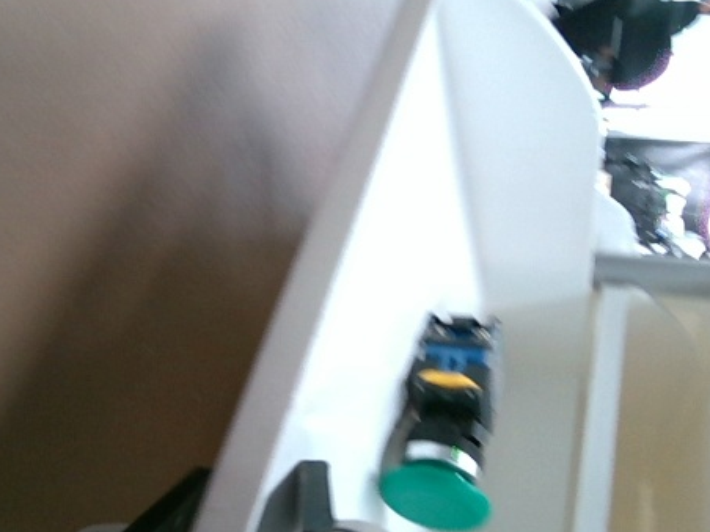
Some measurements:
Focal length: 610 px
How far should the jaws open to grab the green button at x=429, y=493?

about 0.038 m

